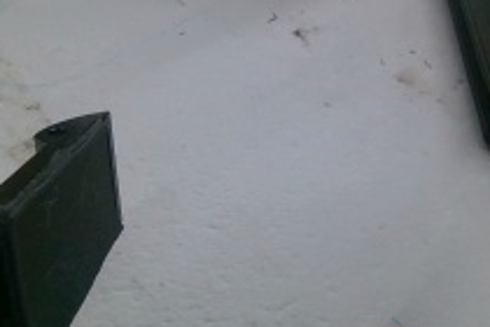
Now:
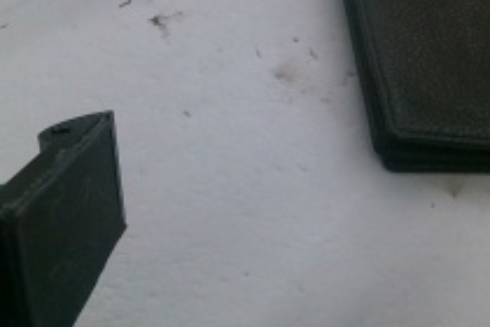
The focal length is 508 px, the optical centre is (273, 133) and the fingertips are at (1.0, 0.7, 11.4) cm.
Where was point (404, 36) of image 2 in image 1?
out of view
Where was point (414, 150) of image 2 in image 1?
out of view
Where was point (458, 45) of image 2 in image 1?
out of view
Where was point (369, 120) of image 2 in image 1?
[479, 116]
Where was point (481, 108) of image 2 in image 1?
out of view
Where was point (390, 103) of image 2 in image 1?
out of view
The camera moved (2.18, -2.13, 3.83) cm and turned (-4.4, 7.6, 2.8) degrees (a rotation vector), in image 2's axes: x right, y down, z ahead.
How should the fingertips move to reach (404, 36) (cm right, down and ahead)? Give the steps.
Match in image 1: out of view, so can't triangulate
Depth ≈ 17.9 cm
Right of the camera = (x − centre x) × depth / focal length = (404 − 273) × 17.9 / 508 = 4.6 cm
Down from the camera = (y − centre y) × depth / focal length = (36 − 133) × 17.9 / 508 = -3.4 cm
From the fingertips = (right, down, depth) − fingertips = (4.6, -3.4, 17.9) − (1.0, 0.7, 11.4) = (3.6, -4.1, 6.5) cm
If I closed now, would that point be between the fingertips? no
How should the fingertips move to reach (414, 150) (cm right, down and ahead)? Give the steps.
Match in image 1: out of view, so can't triangulate
Depth ≈ 15.9 cm
Right of the camera = (x − centre x) × depth / focal length = (414 − 273) × 15.9 / 508 = 4.4 cm
Down from the camera = (y − centre y) × depth / focal length = (150 − 133) × 15.9 / 508 = 0.5 cm
From the fingertips = (right, down, depth) − fingertips = (4.4, 0.5, 15.9) − (1.0, 0.7, 11.4) = (3.4, -0.2, 4.5) cm
If I closed now, would that point be between the fingertips? no
